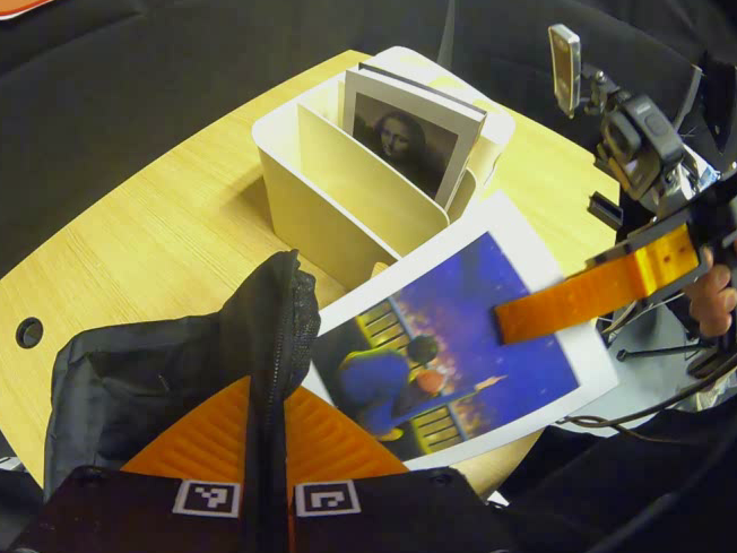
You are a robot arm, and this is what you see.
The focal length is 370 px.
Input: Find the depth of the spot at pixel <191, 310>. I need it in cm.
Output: About 41.7 centimetres from the camera.
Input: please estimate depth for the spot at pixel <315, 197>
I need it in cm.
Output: The camera is 34.8 centimetres from the spot at pixel <315, 197>.
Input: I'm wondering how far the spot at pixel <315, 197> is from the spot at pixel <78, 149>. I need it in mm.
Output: Approximately 352 millimetres.
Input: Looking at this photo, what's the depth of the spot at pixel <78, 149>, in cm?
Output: Roughly 34.5 centimetres.
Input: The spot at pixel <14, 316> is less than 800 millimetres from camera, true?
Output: Yep.
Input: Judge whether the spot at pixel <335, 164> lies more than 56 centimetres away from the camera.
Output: Nope.
